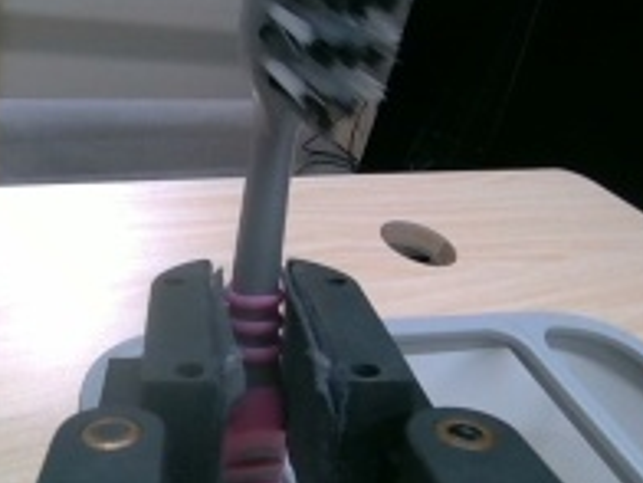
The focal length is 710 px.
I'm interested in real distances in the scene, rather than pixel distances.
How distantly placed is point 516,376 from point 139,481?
14.6cm

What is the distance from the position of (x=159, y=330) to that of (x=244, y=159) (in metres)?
1.953

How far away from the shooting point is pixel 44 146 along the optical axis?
1.603 m

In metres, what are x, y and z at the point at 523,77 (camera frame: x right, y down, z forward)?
(0.389, -0.326, 1.544)

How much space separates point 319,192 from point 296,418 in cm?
40.0

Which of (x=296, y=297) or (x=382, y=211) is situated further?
(x=382, y=211)

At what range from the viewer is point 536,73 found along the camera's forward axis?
1520 mm

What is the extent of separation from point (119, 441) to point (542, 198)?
559mm

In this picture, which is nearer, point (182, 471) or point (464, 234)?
point (182, 471)

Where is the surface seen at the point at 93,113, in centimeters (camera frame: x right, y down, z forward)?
(-54.8, -30.9, 165.9)

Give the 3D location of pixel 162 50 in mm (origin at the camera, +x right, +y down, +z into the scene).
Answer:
(-353, -420, 1553)

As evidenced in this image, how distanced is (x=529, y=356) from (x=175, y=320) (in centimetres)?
12.0

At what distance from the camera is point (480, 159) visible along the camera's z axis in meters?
1.591

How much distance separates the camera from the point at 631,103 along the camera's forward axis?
139.7cm

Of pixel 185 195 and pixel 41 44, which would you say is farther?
pixel 41 44

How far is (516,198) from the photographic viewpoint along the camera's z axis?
1.893ft

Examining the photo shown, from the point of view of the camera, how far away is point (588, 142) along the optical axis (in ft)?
4.785

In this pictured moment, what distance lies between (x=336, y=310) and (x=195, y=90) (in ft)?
5.389

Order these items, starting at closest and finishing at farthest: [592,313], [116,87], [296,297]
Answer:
[296,297], [592,313], [116,87]

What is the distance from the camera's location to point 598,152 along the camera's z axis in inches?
56.94

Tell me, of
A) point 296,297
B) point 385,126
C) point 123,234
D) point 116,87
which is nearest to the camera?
point 296,297

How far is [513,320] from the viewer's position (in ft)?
0.631

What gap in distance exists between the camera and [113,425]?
0.069 metres
